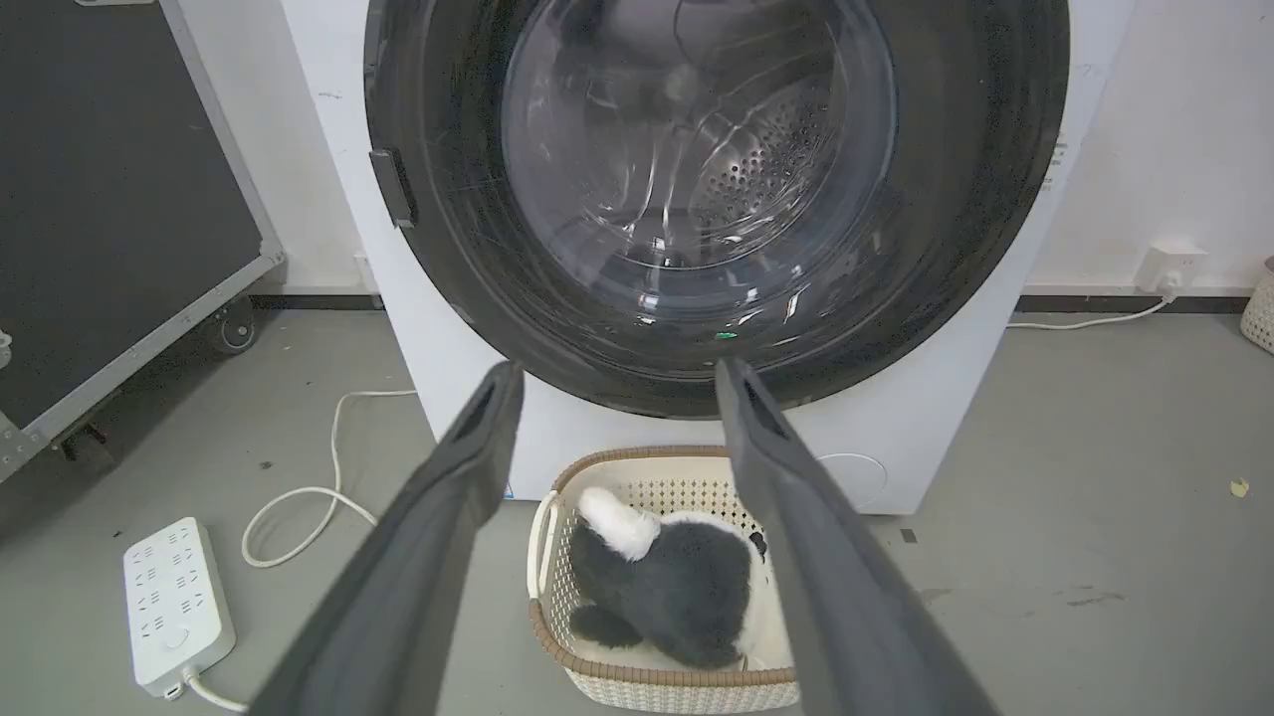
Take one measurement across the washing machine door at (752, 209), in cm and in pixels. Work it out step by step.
Real span ≈ 47.5 cm
Endpoints: (388, 209), (1030, 209)
Apparent span = 1030 - 388 = 642 px
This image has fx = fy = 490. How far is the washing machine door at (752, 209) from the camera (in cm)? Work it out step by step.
Distance = focal length × real span / apparent span = 490 × 47.5 / 642 = 36.3 cm
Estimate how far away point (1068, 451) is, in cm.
71.2
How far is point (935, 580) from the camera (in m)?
0.576
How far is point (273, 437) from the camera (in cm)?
83.9
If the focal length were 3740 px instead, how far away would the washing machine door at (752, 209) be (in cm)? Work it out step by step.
Distance = focal length × real span / apparent span = 3740 × 47.5 / 642 = 276.7 cm
